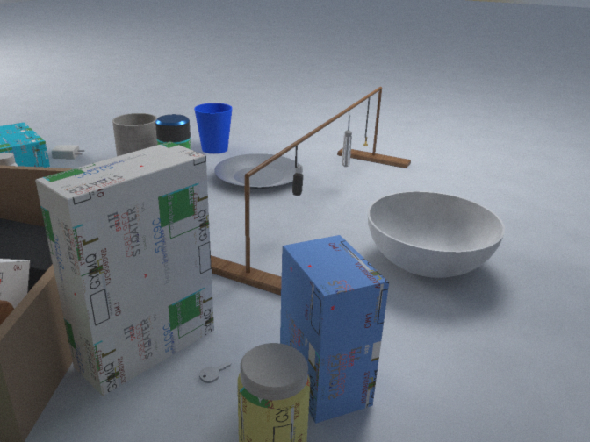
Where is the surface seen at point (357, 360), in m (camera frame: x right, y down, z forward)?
(0.061, 0.137, 0.535)

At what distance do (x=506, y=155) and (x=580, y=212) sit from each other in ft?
0.960

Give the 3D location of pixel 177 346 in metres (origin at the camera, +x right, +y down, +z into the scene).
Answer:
(-0.138, 0.148, 0.634)

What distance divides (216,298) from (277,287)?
0.084 meters

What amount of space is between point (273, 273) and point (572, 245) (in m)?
0.492

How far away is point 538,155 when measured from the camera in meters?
1.274

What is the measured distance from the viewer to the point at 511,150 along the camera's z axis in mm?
1302

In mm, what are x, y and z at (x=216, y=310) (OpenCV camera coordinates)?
(-104, 118, 711)

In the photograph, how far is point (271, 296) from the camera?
0.744 m

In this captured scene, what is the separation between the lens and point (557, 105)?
1669 millimetres

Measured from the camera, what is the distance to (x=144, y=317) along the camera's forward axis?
579mm

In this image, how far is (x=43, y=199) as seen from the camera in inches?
19.80

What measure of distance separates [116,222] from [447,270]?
1.471 feet

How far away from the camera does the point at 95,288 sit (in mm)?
517

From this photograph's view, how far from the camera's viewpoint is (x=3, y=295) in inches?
24.76

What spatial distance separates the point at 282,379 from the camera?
464 millimetres
